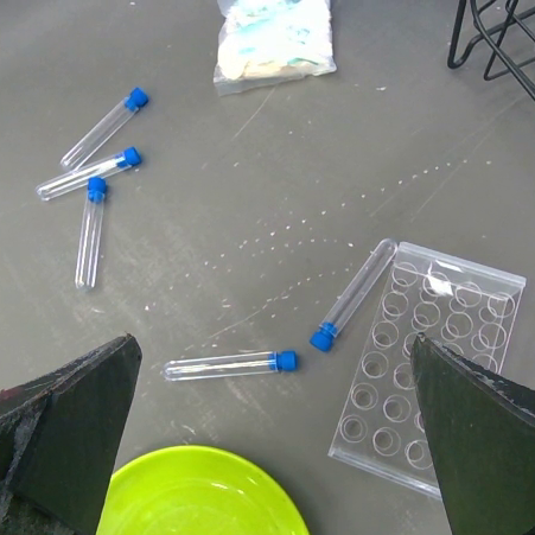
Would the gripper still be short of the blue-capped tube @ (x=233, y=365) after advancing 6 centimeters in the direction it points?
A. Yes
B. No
A
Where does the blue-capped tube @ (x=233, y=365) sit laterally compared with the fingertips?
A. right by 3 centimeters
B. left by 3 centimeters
B
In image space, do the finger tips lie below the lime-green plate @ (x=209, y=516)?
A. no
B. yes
A
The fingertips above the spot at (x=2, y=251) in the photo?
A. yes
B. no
B
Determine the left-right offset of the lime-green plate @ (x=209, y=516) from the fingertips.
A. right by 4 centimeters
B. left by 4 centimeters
B
